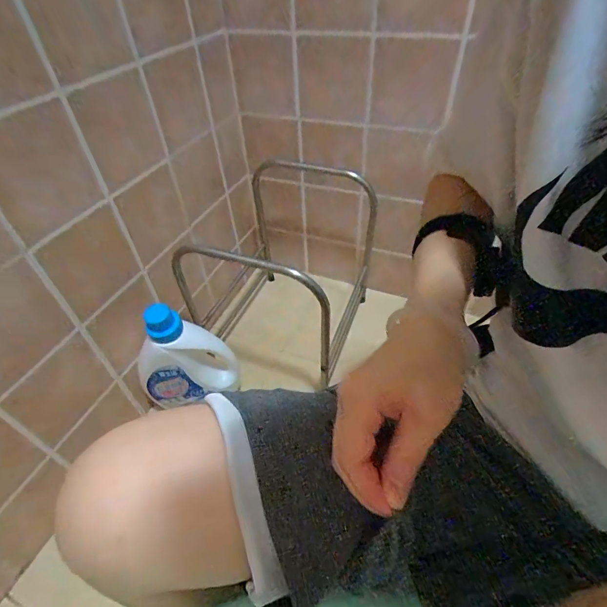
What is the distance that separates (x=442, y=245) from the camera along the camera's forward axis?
301 mm

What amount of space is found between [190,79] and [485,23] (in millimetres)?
517

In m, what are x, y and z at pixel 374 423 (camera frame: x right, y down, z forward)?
(0.043, 0.072, 0.223)

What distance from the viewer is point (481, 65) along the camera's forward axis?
67.7 cm

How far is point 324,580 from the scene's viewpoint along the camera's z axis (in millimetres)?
237

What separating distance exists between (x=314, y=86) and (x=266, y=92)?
11.7cm

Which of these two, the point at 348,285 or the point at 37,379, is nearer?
the point at 37,379

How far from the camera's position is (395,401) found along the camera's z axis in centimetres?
22.7

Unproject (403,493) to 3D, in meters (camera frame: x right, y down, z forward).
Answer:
(0.058, 0.110, 0.215)

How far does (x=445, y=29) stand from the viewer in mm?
652

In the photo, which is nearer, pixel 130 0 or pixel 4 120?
pixel 130 0

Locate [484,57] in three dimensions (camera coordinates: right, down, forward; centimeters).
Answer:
(32.6, -44.2, 66.6)

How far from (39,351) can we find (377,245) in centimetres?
69.8

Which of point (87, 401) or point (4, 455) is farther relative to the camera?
point (87, 401)

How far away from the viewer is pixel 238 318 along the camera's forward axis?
0.931m

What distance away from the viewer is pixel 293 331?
92.1cm

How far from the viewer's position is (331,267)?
1.049 m

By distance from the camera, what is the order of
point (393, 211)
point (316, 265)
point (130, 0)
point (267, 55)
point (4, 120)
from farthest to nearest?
1. point (316, 265)
2. point (393, 211)
3. point (267, 55)
4. point (4, 120)
5. point (130, 0)

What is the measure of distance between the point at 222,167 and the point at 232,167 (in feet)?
0.088

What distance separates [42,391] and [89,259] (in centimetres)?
20.8

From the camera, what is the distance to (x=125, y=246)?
62.2 cm

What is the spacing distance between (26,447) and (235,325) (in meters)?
0.469

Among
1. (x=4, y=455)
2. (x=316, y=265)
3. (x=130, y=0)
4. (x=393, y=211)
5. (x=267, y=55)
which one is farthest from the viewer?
(x=316, y=265)
